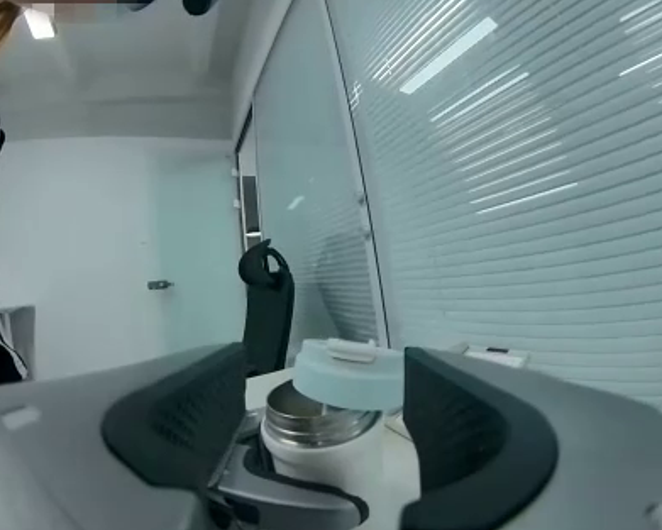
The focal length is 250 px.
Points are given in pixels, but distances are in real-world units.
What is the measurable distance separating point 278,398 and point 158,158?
2726 millimetres

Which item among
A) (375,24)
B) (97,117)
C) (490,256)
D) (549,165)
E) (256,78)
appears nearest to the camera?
(549,165)

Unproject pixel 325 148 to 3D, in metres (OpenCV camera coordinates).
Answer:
(-0.016, -0.402, 0.821)

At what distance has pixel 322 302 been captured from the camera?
98.7 centimetres

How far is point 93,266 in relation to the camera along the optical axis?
177.3 cm

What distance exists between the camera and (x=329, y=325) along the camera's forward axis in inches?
38.06

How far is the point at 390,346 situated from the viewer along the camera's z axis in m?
0.65

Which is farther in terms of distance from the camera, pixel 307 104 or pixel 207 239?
pixel 207 239

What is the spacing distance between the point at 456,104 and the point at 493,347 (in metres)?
0.45

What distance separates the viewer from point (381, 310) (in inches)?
25.95

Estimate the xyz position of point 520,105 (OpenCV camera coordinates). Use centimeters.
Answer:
(30.2, -23.8, 30.0)

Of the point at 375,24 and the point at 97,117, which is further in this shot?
the point at 97,117

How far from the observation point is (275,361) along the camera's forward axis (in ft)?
2.51

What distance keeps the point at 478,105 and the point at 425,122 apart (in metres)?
0.12

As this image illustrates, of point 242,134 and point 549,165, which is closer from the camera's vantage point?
point 549,165

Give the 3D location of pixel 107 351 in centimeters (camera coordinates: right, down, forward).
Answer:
(-193.1, 82.4, 179.5)

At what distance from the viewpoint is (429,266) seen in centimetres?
52.9

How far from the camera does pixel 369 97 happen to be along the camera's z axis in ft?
1.96

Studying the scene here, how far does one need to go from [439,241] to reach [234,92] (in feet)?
8.76

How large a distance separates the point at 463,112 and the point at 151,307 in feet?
8.30

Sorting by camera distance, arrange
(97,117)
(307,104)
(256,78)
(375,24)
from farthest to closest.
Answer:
(97,117) → (256,78) → (307,104) → (375,24)

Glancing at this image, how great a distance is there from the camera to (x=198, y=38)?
169.8cm

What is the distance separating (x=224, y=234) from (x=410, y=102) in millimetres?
2204
